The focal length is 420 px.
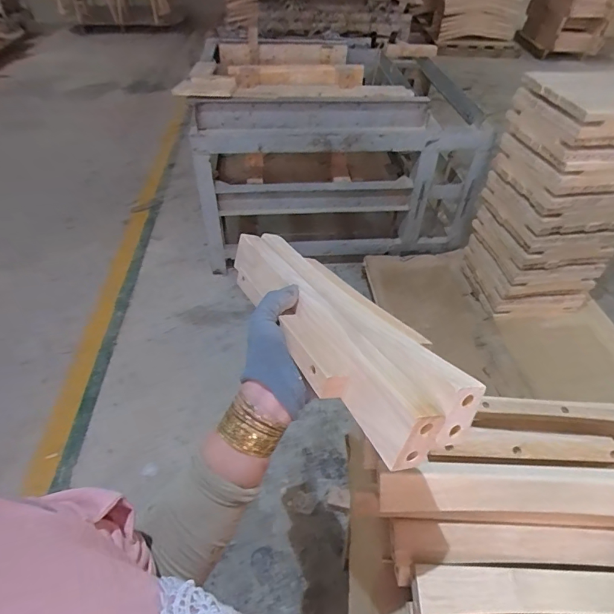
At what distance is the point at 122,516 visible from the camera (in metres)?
0.320

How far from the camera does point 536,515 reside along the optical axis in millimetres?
490

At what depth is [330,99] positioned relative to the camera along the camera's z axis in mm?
1811

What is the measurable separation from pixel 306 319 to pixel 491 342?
159.7 cm

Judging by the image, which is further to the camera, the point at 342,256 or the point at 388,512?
the point at 342,256

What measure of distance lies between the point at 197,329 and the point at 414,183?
1249 mm

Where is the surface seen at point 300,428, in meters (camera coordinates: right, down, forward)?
(-0.027, 0.466, 1.624)

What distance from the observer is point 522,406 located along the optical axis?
0.612 m

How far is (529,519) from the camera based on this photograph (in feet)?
1.600

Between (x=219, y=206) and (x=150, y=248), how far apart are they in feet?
2.488

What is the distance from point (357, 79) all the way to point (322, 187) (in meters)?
0.488

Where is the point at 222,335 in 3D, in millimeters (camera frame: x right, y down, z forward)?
(-395, 132, 1992)

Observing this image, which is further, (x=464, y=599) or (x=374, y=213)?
(x=374, y=213)

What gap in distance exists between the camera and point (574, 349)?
1.844 meters

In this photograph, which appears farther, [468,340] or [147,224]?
[147,224]

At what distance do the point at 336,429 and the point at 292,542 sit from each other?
41.9 cm

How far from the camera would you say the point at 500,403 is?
2.011 feet

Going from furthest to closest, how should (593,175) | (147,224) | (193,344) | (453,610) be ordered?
(147,224), (193,344), (593,175), (453,610)

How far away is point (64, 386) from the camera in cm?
199.5

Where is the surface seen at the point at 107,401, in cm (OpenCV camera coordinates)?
(-84.2, 40.0, 178.4)

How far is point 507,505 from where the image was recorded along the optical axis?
1.519ft

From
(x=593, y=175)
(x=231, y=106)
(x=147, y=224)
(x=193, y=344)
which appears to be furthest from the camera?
(x=147, y=224)

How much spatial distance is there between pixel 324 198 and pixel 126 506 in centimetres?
187.1
